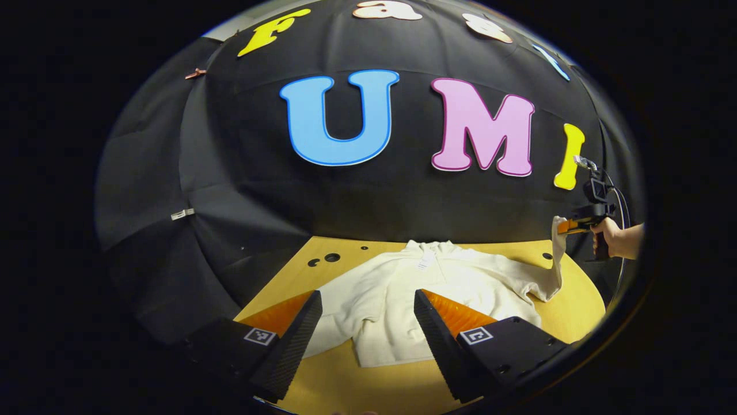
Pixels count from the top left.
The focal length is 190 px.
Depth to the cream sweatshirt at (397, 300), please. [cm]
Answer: 40.4 centimeters.
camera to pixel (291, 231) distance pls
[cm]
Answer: 71.7 centimeters.
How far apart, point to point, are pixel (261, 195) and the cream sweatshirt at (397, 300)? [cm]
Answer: 60.8 centimeters.
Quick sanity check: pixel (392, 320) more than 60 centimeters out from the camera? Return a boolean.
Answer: False
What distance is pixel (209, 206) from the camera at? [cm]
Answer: 52.3 centimeters.
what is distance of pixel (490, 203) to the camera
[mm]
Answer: 513 millimeters.
